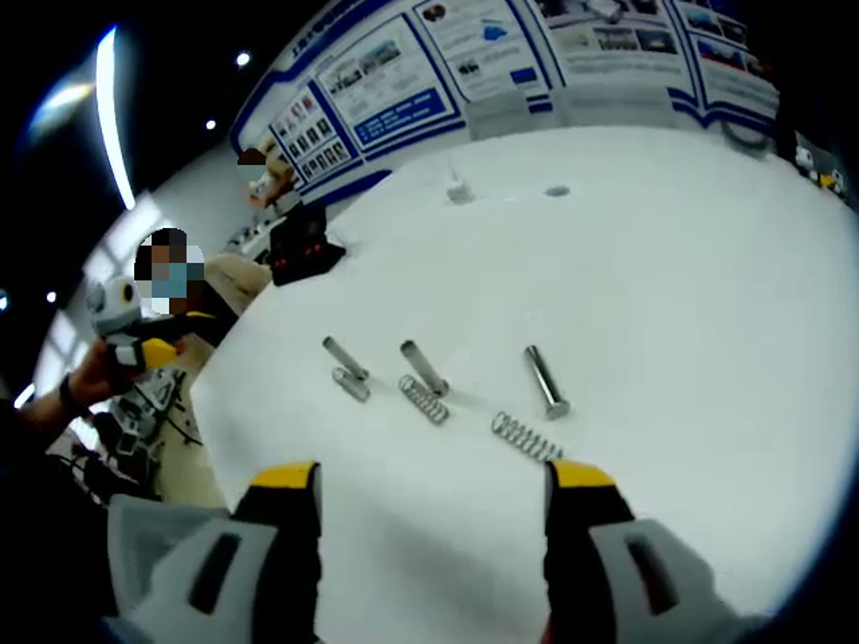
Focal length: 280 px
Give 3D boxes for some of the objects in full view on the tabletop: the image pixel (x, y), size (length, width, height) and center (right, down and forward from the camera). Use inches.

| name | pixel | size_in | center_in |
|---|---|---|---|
| metal pin | [556, 405] | [2.3, 0.6, 0.6] | [3.2, 1.6, 7.2] |
| metal pin | [436, 384] | [0.6, 0.5, 2.3] | [-0.1, 1.4, 8.1] |

